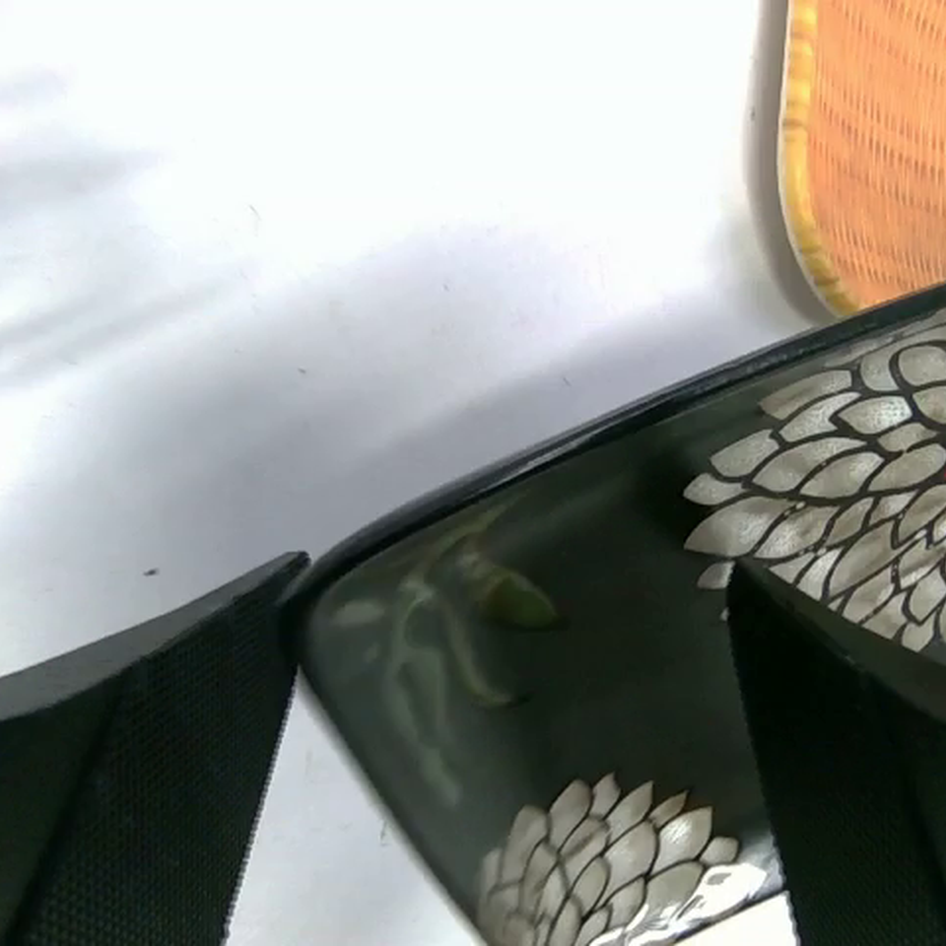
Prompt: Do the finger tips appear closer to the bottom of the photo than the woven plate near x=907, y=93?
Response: Yes.

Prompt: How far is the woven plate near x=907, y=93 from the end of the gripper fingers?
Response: That's about 317 mm.

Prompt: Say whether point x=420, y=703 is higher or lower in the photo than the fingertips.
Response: In the photo, point x=420, y=703 appears lower than the fingertips.

